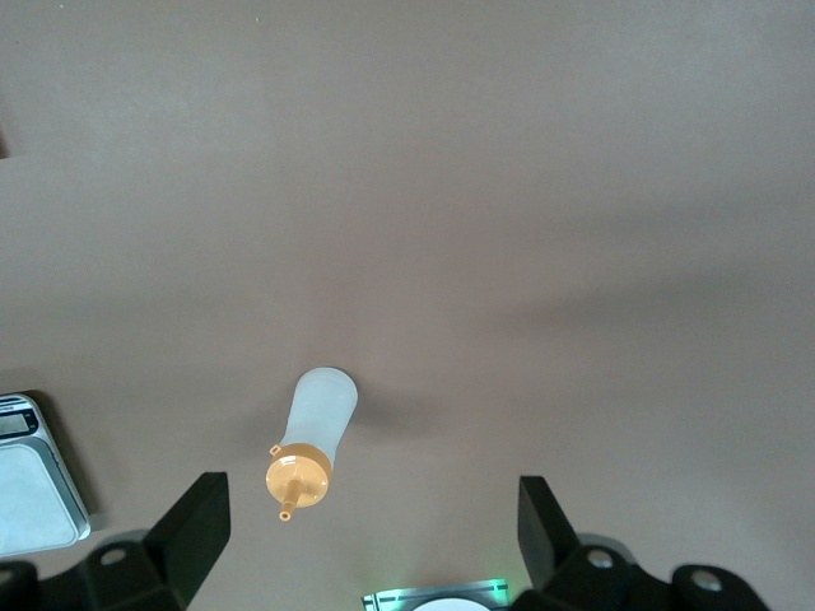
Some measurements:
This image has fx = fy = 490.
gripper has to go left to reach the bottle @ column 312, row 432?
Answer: Yes
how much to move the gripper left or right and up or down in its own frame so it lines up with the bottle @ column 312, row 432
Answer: 7.5 cm to the left and 8.5 cm down
